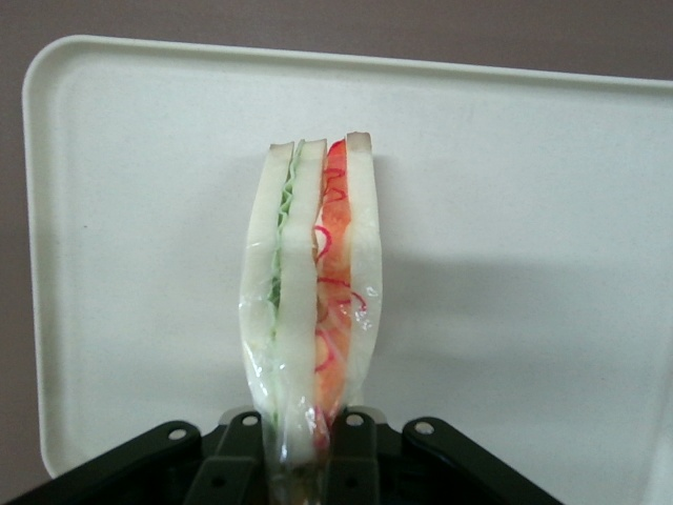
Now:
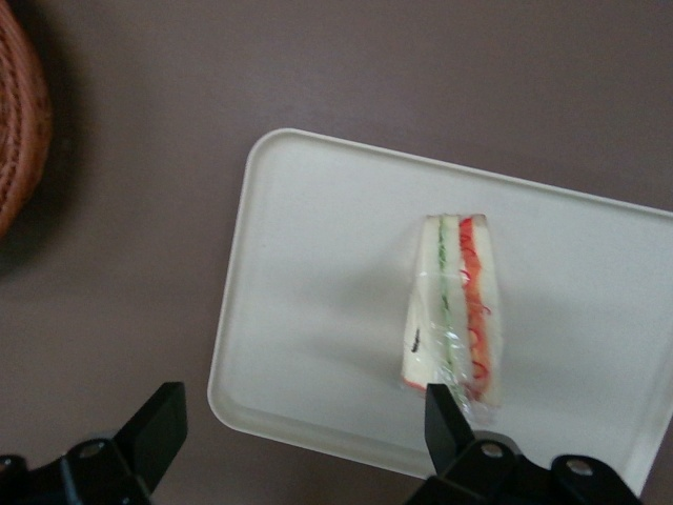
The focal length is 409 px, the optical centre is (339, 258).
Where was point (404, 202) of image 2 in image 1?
[274, 127]
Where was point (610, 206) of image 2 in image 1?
[579, 89]
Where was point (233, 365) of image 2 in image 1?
[76, 407]
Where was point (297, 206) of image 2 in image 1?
[117, 158]
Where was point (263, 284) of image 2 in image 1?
[92, 283]
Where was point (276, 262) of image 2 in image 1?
[104, 247]
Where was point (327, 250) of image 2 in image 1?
[175, 218]
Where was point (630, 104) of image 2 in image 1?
out of view
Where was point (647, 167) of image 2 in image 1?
[627, 20]
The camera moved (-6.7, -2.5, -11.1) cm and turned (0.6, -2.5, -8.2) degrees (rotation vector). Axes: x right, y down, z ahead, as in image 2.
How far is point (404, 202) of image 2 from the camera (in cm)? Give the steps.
In image 1: (274, 127)
Lens distortion: small
Without the rotation = (274, 127) rotated by (-0.6, 2.5, 8.2) degrees = (311, 126)
Disparity in x = 311 - 404 = -93 px
Pixels from centre = 311 - 339 = -28 px
Depth = (focal length * move right - pixels from centre * move ahead) / disparity = (409 * (-6.7) - (-28) * (-11.1)) / (-93) = (-2740.3 - 310.8) / (-93) = -3051.1 / (-93) = 32.8 cm
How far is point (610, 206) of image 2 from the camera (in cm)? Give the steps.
In image 1: (579, 89)
Lens distortion: small
Without the rotation = (579, 89) rotated by (-0.6, 2.5, 8.2) degrees = (625, 127)
Disparity in y = 127 - 206 = -79 px
Pixels from centre = 127 - 258 = -131 px
Depth = (focal length * move down - pixels from centre * move ahead) / disparity = (409 * (-2.5) - (-131) * (-11.1)) / (-79) = (-1022.5 - 1454.1) / (-79) = -2476.6 / (-79) = 31.3 cm
